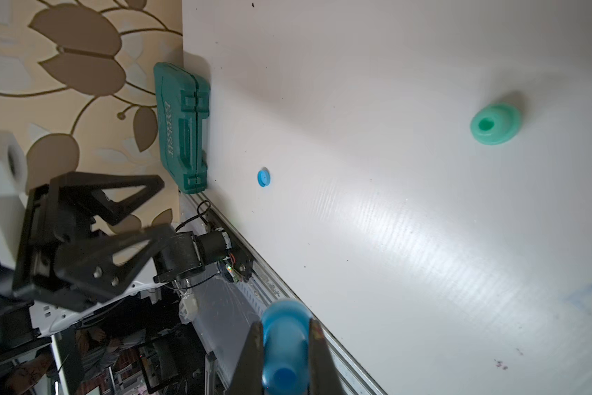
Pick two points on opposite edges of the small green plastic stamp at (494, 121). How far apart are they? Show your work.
True size ≈ 2.7 cm
Opposite edges: (486, 107), (507, 141)
Size in the image = √((507 − 486)² + (141 − 107)²) = 40 px
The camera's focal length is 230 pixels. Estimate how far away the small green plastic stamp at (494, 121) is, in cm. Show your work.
Depth = focal length × true size ÷ size in the image = 230 × 2.7 ÷ 40 = 15.5 cm
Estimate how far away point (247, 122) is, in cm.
37.3
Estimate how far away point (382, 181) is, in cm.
23.3
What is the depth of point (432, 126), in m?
0.193
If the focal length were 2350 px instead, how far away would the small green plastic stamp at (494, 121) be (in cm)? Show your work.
Depth = focal length × true size ÷ size in the image = 2350 × 2.7 ÷ 40 = 158.6 cm
